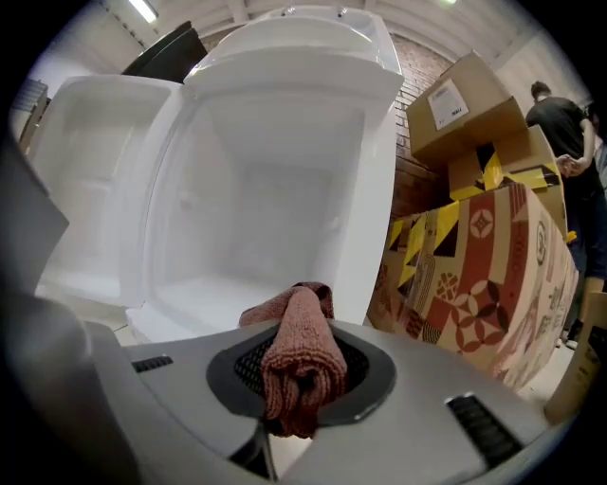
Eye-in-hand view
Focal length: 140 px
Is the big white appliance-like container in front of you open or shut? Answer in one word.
Open
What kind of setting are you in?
You are in an indoor room that looks like a workspace or storage area, with a brick wall.
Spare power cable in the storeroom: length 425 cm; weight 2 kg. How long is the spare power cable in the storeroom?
The spare power cable is 425 cm long.
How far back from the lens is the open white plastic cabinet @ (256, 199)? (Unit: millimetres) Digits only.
300
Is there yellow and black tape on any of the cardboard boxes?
Yes, there is.
